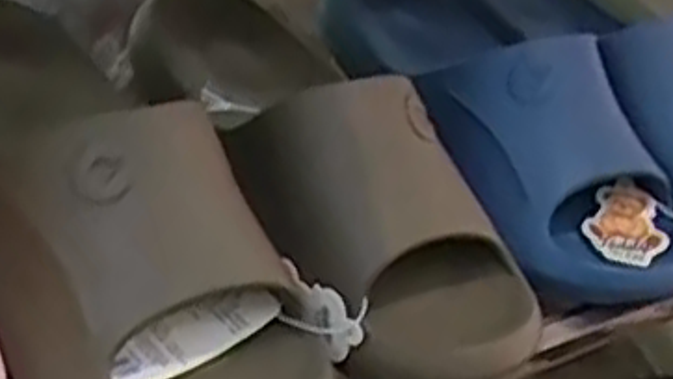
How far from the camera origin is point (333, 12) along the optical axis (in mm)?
638

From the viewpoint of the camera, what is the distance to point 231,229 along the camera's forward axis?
0.439 meters

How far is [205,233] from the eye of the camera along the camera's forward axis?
0.437m

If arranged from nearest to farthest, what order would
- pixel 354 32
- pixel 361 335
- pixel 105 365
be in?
pixel 105 365
pixel 361 335
pixel 354 32

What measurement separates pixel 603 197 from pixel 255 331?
0.217m

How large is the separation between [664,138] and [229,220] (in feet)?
0.828

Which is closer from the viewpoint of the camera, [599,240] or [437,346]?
[437,346]

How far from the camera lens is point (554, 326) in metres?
0.525

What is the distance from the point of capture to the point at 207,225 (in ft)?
1.437

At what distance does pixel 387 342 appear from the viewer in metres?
0.442

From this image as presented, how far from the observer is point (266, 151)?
0.476 meters

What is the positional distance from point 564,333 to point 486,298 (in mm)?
76

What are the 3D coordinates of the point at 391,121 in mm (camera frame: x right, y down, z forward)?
(23, -28, 475)

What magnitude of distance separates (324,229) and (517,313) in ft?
0.282

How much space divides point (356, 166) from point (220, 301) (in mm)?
78

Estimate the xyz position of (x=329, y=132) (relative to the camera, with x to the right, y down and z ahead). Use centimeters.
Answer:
(-0.3, -2.3, 46.6)

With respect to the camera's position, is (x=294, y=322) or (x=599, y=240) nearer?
(x=294, y=322)

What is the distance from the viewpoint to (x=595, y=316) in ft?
1.717

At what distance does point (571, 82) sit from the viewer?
0.551 metres

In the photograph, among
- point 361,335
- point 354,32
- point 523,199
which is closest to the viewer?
point 361,335

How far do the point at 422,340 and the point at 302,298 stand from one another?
1.99 inches

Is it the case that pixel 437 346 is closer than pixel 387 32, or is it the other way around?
pixel 437 346

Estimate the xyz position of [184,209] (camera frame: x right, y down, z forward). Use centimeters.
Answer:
(-5.8, 0.7, 43.9)
